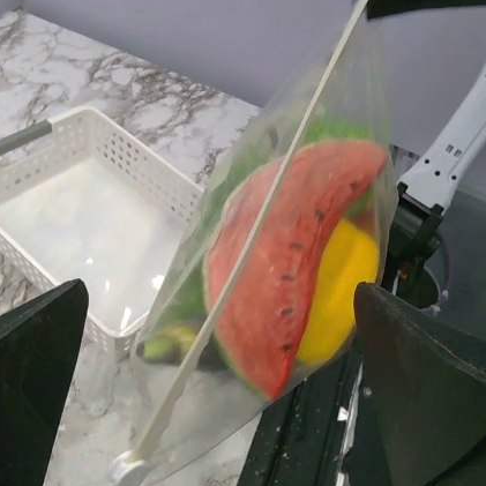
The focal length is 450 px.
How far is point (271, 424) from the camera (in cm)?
47.9
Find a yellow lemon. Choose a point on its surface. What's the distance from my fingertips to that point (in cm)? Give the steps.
Where the fingertips would meet: at (219, 292), depth ~ 14.9 cm
Yellow lemon: at (350, 259), depth ~ 23.6 cm
Ahead = object depth - fingertip depth = 23.6 - 14.9 = 8.7 cm
Right of the fingertips ~ 6.4 cm
Down from the fingertips ~ -0.6 cm
Distance = sqrt(ahead**2 + right**2 + down**2) = sqrt(8.7**2 + 6.4**2 + (-0.6)**2) = 10.8 cm
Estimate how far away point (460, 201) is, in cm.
78.5
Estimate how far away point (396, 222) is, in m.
0.525
